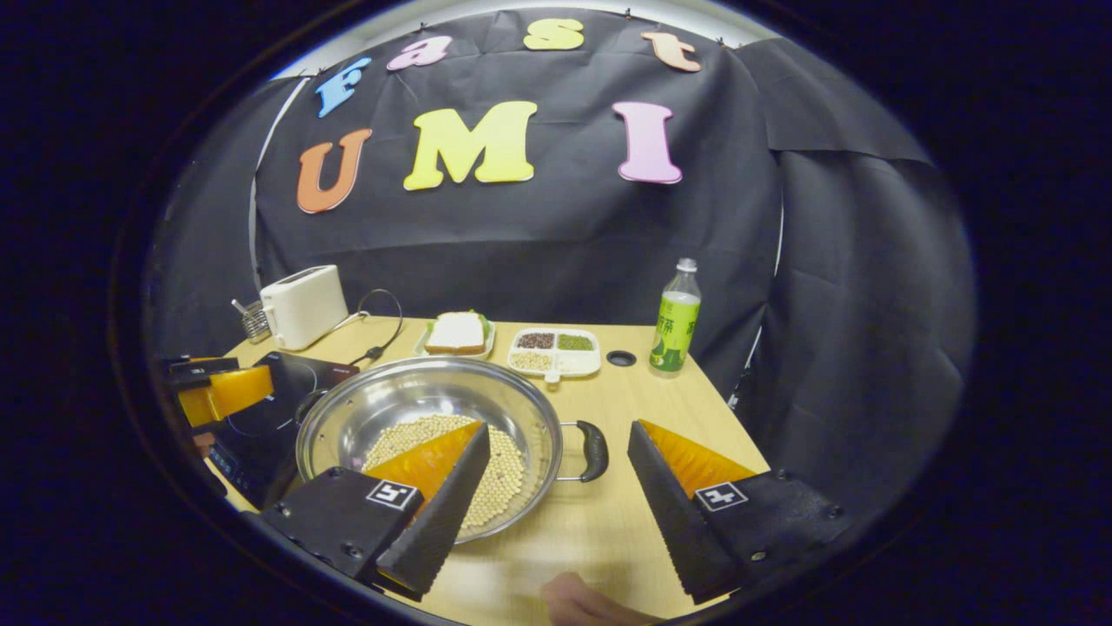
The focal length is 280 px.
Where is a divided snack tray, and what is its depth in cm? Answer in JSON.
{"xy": [558, 362], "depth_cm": 47.5}
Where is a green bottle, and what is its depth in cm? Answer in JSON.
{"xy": [681, 298], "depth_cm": 39.1}
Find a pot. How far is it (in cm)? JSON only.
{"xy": [407, 389], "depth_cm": 31.3}
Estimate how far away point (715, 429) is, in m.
0.316
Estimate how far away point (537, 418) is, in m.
0.270
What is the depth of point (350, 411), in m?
0.255
